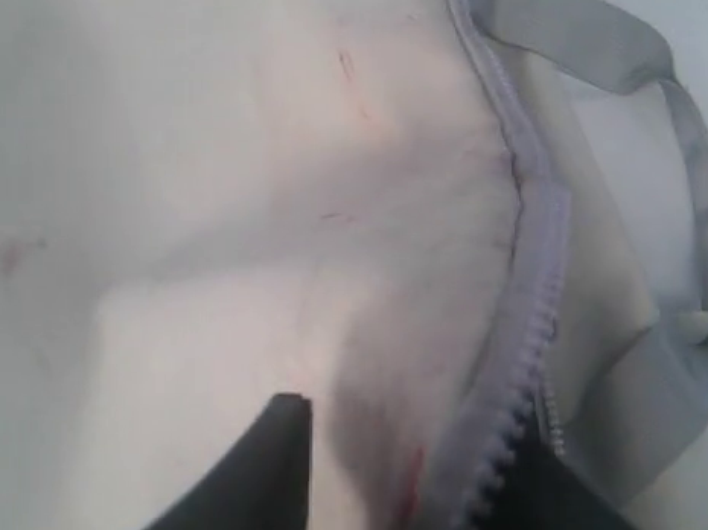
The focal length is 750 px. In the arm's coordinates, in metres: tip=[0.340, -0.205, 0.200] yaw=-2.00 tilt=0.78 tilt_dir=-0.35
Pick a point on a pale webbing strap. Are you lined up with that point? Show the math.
Pale webbing strap: at (646, 410)
Where the gripper would land if it went straight down: (420, 518)
Gap right in the image ~ 0.083 m
Gap up in the image ~ 0.036 m
Image right, in the arm's axes = (cos(yaw), sin(yaw)) = (cos(-2.00), sin(-2.00)) = (-0.416, -0.909)
Image up, in the arm's axes = (-sin(yaw), cos(yaw)) = (0.909, -0.416)
Move = gap right * image right + gap up * image up = 0.083 * (-0.416, -0.909) + 0.036 * (0.909, -0.416) = (-0.002, -0.090) m
Target = tip + move = (0.340, -0.205) + (-0.002, -0.090) = (0.338, -0.295) m
Length of the move = sqrt((-0.002)**2 + (-0.090)**2) = 0.090 m
Lined up (within 0.02 m)? 0.090 >= 0.02, so no
